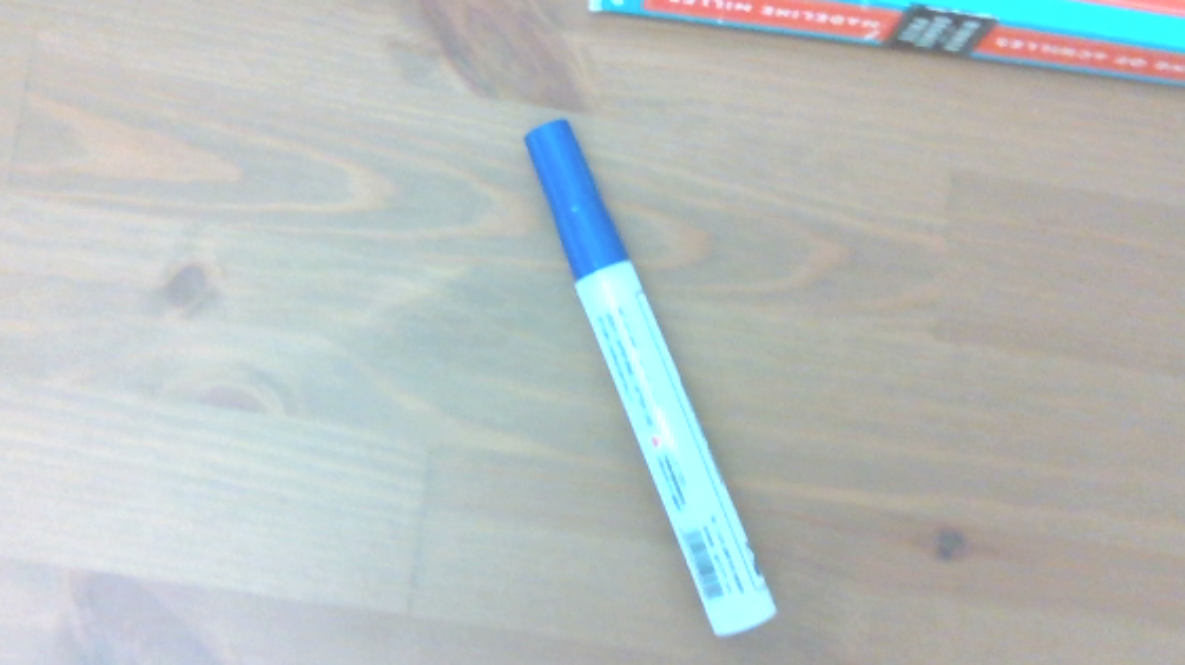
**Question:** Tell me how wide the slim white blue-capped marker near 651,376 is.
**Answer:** 1.5 cm.

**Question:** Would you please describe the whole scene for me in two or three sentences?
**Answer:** A white marker with a blue cap lies diagonally on a wooden surface with visible grain and knots. Its label has small print and a barcode near the end away from the cap. At the top right, part of a flat, book-like item in red and bright blue is visible, with upside-down lettering along its edge.

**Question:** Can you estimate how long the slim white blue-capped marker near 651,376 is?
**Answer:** 13.7 cm.

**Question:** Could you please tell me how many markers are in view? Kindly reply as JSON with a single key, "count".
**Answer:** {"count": 1}

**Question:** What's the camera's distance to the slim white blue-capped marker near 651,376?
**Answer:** 31.8 cm.

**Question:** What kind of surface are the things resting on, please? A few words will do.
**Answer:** A brownish wooden surface

